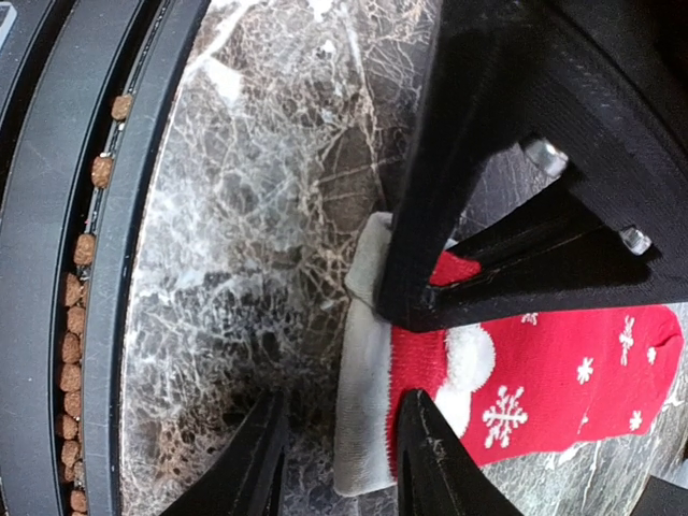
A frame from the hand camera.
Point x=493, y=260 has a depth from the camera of 8.4 centimeters.
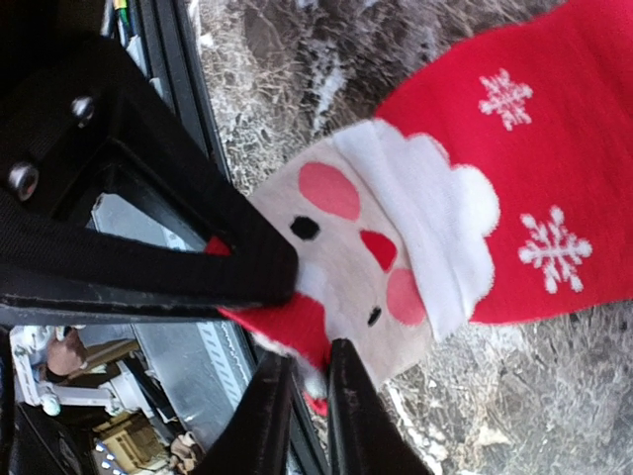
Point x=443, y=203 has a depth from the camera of 9.2 centimeters.
